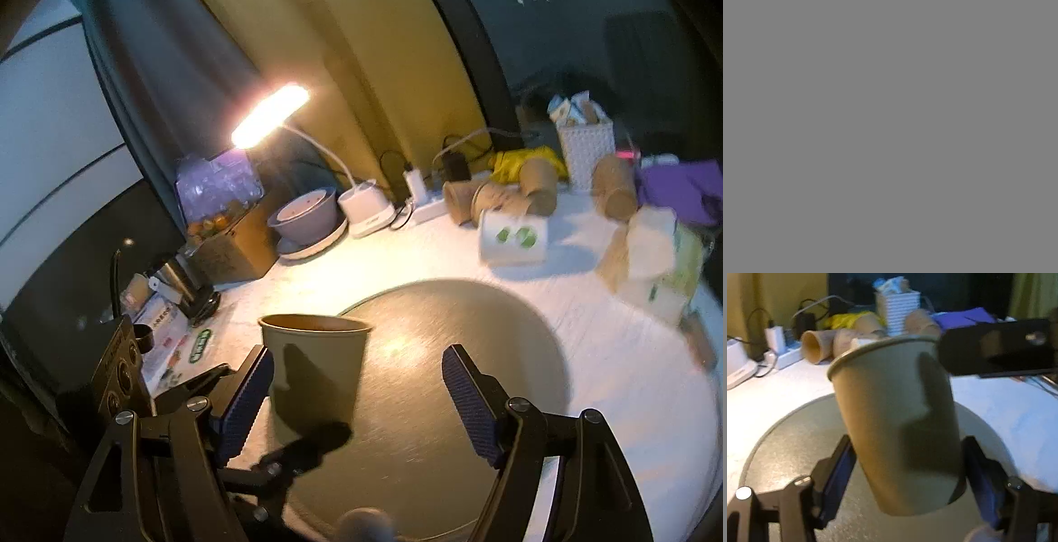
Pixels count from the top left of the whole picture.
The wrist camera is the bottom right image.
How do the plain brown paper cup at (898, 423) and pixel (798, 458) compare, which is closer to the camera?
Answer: plain brown paper cup at (898, 423)
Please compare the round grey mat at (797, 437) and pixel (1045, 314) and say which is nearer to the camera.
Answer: round grey mat at (797, 437)
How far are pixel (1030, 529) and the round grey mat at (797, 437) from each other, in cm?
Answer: 27
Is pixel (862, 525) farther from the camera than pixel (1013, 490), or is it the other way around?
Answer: pixel (862, 525)
